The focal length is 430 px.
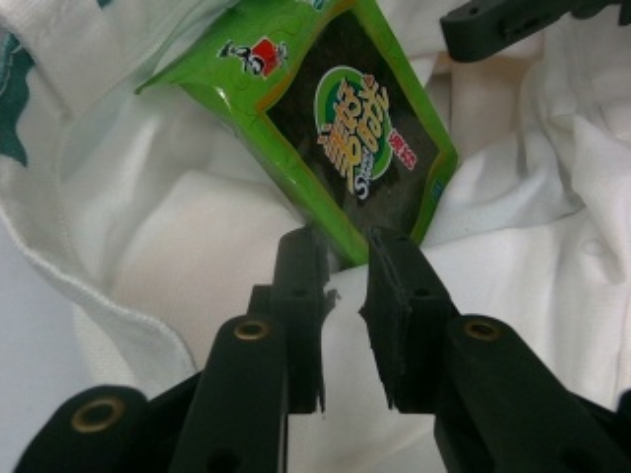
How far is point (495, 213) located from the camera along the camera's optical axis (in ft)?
0.618

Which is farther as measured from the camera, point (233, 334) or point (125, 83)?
point (125, 83)

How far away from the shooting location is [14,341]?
169mm

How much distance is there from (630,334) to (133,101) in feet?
0.614

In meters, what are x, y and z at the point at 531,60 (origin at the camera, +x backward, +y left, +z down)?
(-0.256, -0.128, -0.105)

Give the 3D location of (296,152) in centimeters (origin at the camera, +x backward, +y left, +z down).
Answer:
(-16.0, 0.7, -3.1)

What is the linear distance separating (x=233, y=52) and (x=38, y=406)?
0.152 meters

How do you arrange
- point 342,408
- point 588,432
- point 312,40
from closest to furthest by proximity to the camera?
point 588,432 → point 342,408 → point 312,40

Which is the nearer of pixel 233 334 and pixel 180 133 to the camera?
pixel 233 334

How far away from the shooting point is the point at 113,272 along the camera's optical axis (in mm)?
137

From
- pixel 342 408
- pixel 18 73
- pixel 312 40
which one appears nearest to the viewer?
pixel 18 73

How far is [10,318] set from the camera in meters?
0.173

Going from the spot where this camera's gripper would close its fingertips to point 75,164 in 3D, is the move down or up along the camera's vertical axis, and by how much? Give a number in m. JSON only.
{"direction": "up", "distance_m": 0.027}

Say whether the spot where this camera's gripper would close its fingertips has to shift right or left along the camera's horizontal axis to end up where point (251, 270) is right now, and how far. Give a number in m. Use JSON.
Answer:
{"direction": "left", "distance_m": 0.026}

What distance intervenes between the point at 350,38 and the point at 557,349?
155 mm

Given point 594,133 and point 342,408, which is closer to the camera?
point 342,408

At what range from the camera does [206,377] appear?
61 mm

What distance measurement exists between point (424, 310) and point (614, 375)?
4.83 inches

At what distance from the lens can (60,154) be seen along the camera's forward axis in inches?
3.68

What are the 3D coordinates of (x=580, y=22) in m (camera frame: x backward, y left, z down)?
(-0.217, -0.133, -0.107)

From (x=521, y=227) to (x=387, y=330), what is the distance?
0.128 m

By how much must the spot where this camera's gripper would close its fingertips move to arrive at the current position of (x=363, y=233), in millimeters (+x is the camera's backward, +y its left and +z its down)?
(-68, -14, -9)

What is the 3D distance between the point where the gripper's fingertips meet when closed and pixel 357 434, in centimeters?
4.8

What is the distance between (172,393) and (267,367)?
0.64 inches

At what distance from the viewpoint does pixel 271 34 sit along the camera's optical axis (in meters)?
0.156

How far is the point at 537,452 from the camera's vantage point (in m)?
0.050

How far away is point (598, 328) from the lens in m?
0.162
